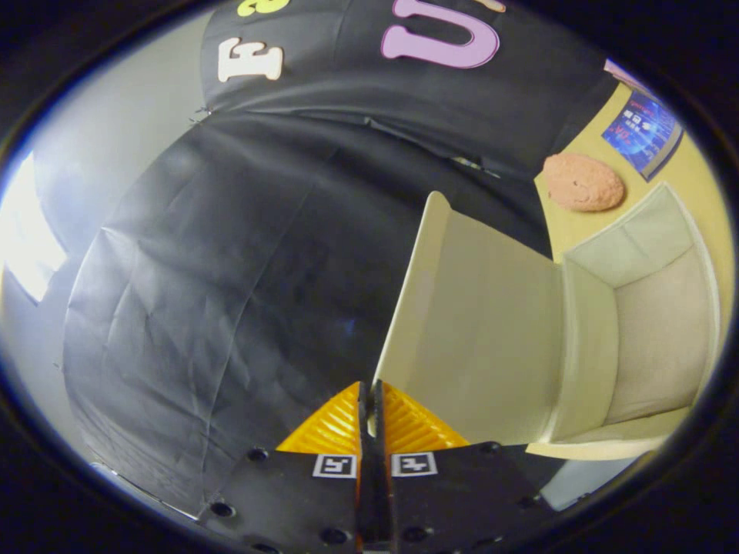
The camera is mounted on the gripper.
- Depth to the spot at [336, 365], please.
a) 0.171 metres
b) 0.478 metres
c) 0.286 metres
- b
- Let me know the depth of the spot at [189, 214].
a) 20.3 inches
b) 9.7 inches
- a
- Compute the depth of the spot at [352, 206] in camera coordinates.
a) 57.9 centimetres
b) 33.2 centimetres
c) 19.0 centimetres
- a
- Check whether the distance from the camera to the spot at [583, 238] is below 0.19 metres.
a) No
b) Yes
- a
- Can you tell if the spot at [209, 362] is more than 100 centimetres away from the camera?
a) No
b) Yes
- a
